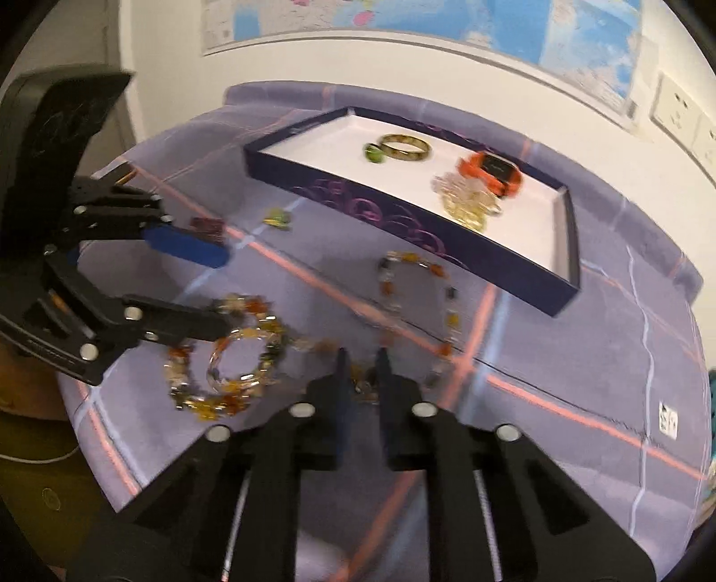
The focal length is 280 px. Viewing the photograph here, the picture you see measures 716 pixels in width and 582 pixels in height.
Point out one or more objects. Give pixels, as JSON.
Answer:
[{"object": "long bead necklace", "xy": [449, 314]}]

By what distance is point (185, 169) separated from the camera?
25.6 cm

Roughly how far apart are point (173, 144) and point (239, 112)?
0.147 meters

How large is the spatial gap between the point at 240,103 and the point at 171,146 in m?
0.278

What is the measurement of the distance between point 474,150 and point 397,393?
299mm

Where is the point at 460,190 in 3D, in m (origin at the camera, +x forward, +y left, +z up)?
(0.224, -0.090, 0.088)

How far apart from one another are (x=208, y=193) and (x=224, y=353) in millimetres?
171

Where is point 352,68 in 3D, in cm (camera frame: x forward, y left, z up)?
(36.2, 1.4, 37.8)

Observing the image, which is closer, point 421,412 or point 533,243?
point 421,412

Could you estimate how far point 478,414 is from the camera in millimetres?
117

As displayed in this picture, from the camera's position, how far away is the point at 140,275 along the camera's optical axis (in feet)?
0.514

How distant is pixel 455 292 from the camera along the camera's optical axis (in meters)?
0.165

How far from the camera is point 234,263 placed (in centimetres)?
17.0

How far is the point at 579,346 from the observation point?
14.1 cm

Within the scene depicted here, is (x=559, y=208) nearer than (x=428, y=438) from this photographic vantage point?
No

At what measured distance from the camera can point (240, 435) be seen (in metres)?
0.068

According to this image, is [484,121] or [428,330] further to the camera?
[484,121]

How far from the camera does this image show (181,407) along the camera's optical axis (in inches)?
4.15
